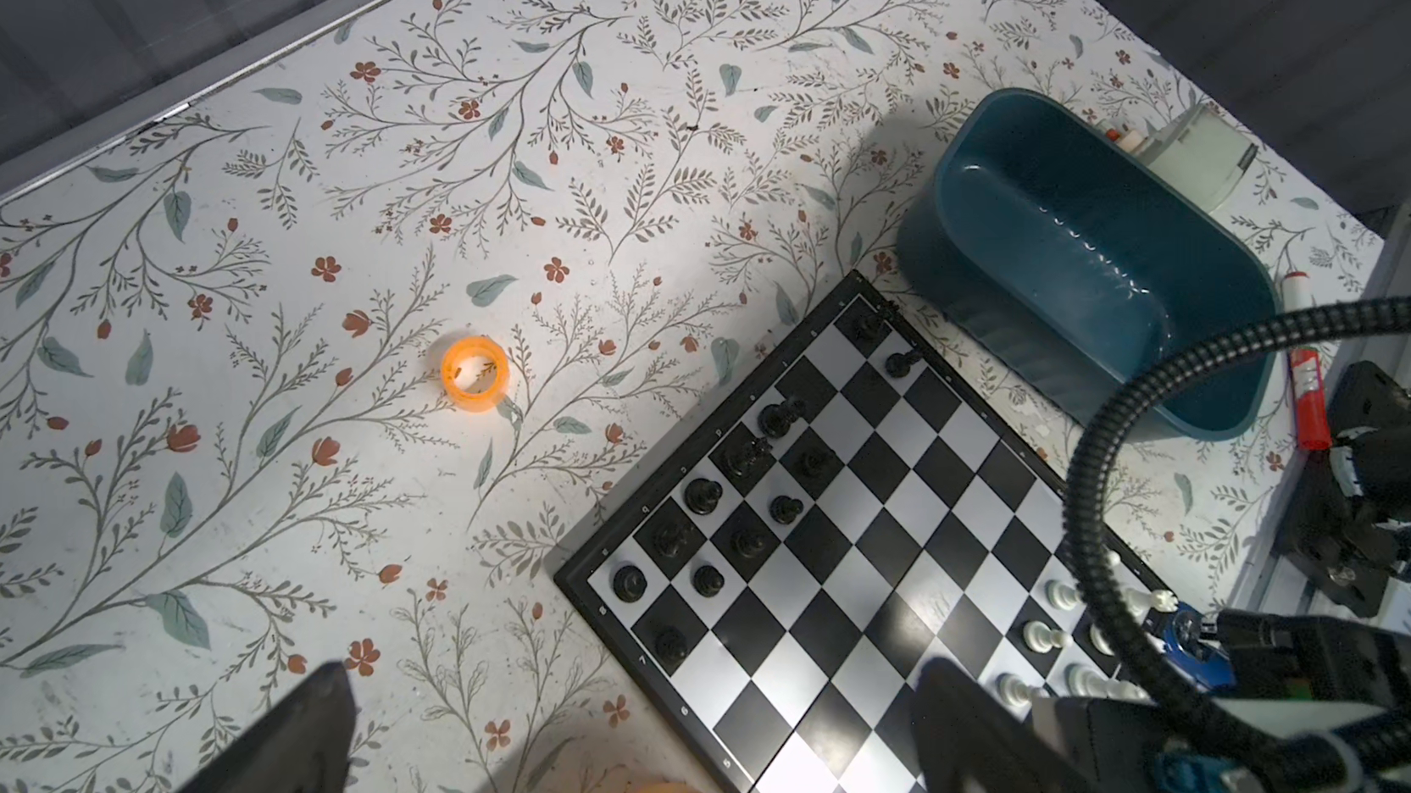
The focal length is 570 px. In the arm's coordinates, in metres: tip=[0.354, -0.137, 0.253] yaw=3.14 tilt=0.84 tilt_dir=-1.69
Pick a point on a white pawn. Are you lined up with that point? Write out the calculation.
White pawn: at (1041, 635)
Going straight down, the gripper lands at: (574, 630)
Gap right in the picture: about 0.271 m
Gap up in the picture: about -0.007 m
Picture right, in the arm's axes = (cos(yaw), sin(yaw)) = (cos(3.14), sin(3.14)) = (-1.000, 0.002)
Picture up, in the arm's axes = (-sin(yaw), cos(yaw)) = (-0.002, -1.000)
Move = gap right * picture right + gap up * picture up = 0.271 * (-1.000, 0.002) + (-0.007) * (-0.002, -1.000) = (-0.271, 0.008) m
Goal = tip + move = (0.354, -0.137) + (-0.271, 0.008) = (0.083, -0.129) m
Distance to move = sqrt((-0.271)^2 + 0.008^2) = 0.271 m
Lined up (within 0.02 m)? 0.271 >= 0.02, so no
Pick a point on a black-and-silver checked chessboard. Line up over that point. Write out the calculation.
Black-and-silver checked chessboard: at (912, 568)
Going straight down, the gripper lands at: (574, 630)
Gap right in the picture: about 0.199 m
Gap up in the picture: about 0.029 m
Picture right, in the arm's axes = (cos(yaw), sin(yaw)) = (cos(3.14), sin(3.14)) = (-1.000, 0.002)
Picture up, in the arm's axes = (-sin(yaw), cos(yaw)) = (-0.002, -1.000)
Move = gap right * picture right + gap up * picture up = 0.199 * (-1.000, 0.002) + 0.029 * (-0.002, -1.000) = (-0.199, -0.029) m
Goal = tip + move = (0.354, -0.137) + (-0.199, -0.029) = (0.155, -0.166) m
Distance to move = sqrt((-0.199)^2 + (-0.029)^2) = 0.201 m
Lined up already (within 0.02 m)? 0.201 >= 0.02, so no
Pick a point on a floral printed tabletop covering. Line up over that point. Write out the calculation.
Floral printed tabletop covering: at (160, 487)
Going straight down, the gripper lands at: (574, 630)
Gap right in the picture: about -0.223 m
Gap up in the picture: about 0.070 m
Picture right, in the arm's axes = (cos(yaw), sin(yaw)) = (cos(3.14), sin(3.14)) = (-1.000, 0.002)
Picture up, in the arm's axes = (-sin(yaw), cos(yaw)) = (-0.002, -1.000)
Move = gap right * picture right + gap up * picture up = -0.223 * (-1.000, 0.002) + 0.070 * (-0.002, -1.000) = (0.223, -0.070) m
Goal = tip + move = (0.354, -0.137) + (0.223, -0.070) = (0.577, -0.207) m
Distance to move = sqrt(0.223^2 + (-0.070)^2) = 0.234 m
Lined up already (within 0.02 m)? 0.234 >= 0.02, so no
